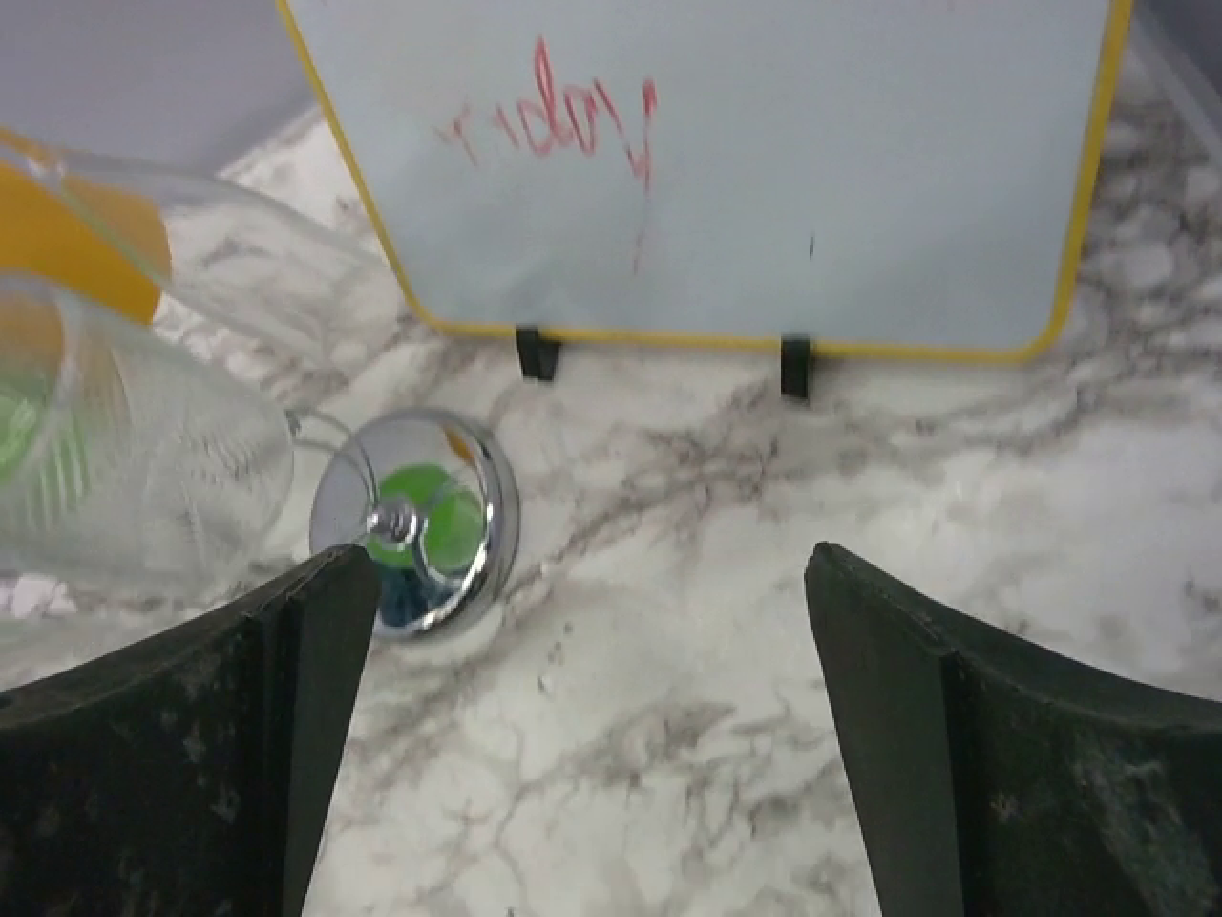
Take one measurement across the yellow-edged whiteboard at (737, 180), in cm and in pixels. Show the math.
Actual size ≈ 34.6 cm
Endpoints: (358, 180), (1093, 180)
Size in pixels = 1093 − 358 = 735 px
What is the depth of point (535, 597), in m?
0.43
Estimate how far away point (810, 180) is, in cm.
31.0
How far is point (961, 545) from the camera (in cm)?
34.9
